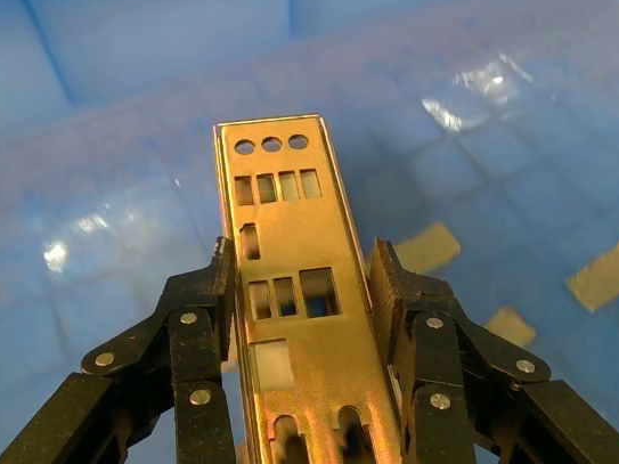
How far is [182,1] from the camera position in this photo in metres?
0.26

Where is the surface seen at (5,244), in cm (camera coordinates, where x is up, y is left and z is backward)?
(-0.6, 14.2, -22.2)

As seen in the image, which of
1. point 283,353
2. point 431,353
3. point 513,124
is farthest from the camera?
point 513,124

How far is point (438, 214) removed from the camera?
0.737 ft

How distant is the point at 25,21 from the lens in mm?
235

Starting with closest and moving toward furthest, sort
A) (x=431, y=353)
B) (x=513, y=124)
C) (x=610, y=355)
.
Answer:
(x=431, y=353), (x=610, y=355), (x=513, y=124)

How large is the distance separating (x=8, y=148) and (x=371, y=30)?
216 millimetres

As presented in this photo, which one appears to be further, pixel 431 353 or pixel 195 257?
pixel 195 257

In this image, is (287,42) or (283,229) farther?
(287,42)

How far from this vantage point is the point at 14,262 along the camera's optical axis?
0.22 meters

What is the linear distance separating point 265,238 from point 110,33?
16.3 centimetres

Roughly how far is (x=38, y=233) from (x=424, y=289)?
18.2cm

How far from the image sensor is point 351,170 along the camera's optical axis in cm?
24.2

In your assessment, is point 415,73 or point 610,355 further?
point 415,73

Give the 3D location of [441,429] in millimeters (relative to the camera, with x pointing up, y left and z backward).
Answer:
(-35, -24, -89)

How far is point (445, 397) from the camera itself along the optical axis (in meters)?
0.10

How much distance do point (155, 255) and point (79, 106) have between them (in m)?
0.11

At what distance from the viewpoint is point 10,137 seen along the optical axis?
0.849 feet

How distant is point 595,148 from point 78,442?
0.25 meters

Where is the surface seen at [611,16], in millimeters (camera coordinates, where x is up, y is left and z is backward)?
(127, -177, -306)

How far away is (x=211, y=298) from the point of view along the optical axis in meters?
0.13

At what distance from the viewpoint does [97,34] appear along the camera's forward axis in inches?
9.95

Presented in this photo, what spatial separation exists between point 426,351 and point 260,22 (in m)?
0.23
